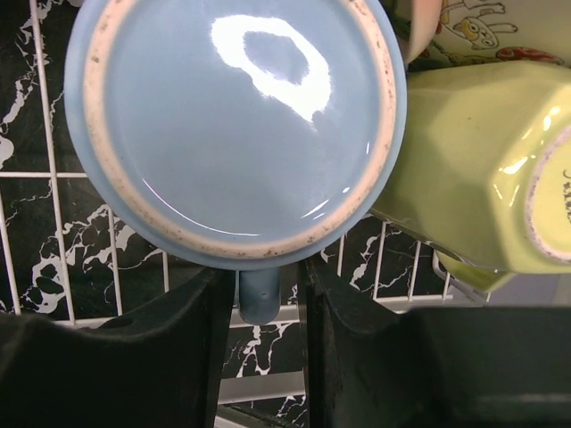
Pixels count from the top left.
* **blue cup position in the image:** (x=233, y=125)
